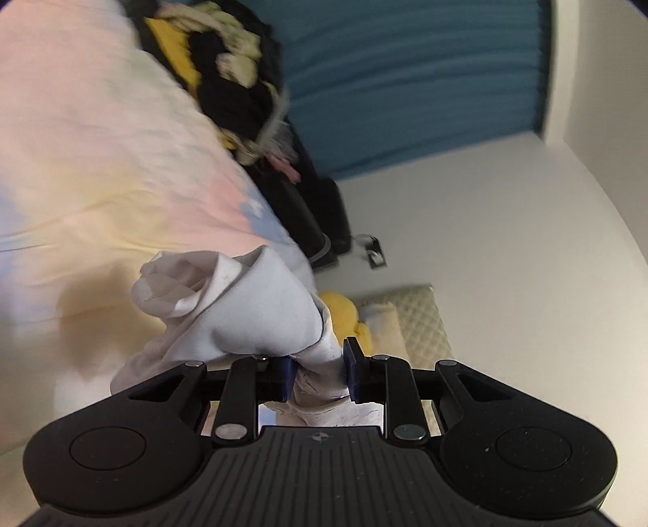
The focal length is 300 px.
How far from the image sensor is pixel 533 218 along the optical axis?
1.42 meters

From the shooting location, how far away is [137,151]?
372mm

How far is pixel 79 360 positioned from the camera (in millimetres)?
215

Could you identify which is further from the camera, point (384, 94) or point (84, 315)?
point (384, 94)

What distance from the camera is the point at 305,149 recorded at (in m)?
1.79

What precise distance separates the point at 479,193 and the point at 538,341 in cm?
93.1

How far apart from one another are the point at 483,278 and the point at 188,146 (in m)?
1.42

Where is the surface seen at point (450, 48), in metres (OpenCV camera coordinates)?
(0.716, -1.225, 1.215)

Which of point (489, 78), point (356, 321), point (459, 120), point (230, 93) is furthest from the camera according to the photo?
point (459, 120)

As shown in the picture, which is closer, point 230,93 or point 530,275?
point 230,93

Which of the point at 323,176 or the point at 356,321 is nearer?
the point at 356,321

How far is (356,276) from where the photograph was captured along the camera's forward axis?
1654 mm

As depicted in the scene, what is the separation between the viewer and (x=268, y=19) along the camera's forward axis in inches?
41.93

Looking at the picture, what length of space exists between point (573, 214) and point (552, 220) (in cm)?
18.5

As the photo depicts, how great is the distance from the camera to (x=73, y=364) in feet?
0.68

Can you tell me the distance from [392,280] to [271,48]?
1307 mm

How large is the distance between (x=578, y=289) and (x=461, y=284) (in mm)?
698

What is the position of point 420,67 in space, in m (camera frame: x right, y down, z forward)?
(0.554, -1.125, 1.334)

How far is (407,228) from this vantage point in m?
1.67

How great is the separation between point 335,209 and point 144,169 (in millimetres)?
1440

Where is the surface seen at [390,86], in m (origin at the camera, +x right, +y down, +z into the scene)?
(0.393, -1.039, 1.446)

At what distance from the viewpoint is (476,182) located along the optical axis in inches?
65.03

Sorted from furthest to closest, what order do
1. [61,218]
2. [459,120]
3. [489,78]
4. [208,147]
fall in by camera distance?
[459,120] > [489,78] > [208,147] > [61,218]
